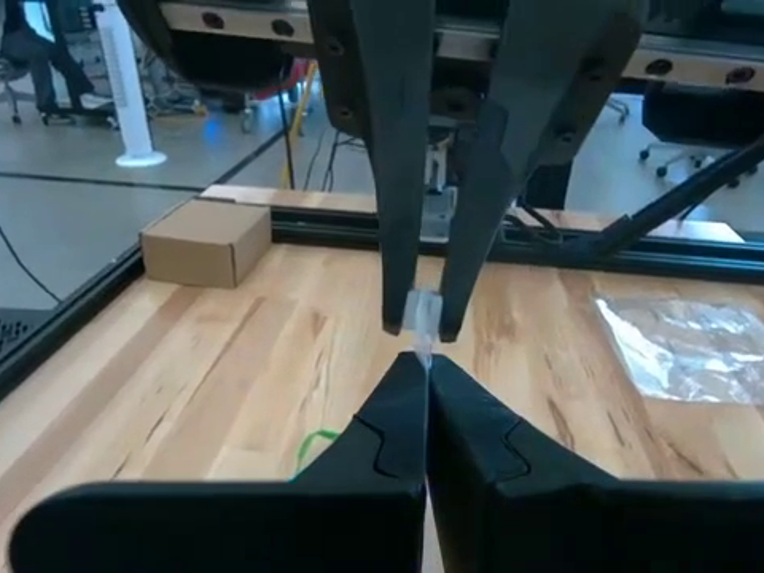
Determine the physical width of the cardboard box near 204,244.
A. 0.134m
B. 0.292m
A. 0.134m
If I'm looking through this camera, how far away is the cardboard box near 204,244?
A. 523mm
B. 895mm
A. 523mm
